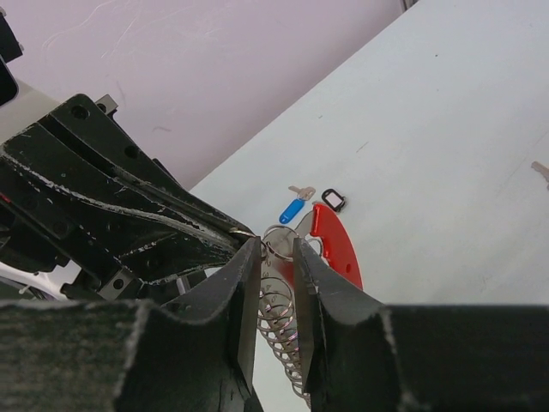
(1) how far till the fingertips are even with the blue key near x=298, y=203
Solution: Approximately 9.6 inches.
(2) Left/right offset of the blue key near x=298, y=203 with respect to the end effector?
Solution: Approximately 1.2 inches right.
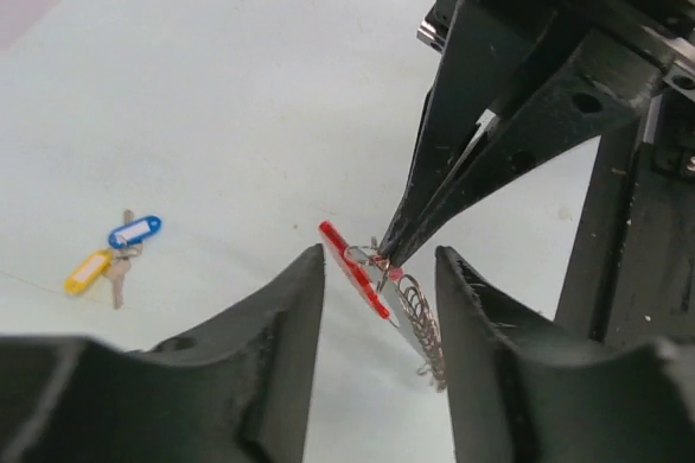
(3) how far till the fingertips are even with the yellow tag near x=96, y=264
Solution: Approximately 5.8 inches.
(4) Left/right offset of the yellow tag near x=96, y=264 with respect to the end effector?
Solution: Approximately 10.4 inches left.
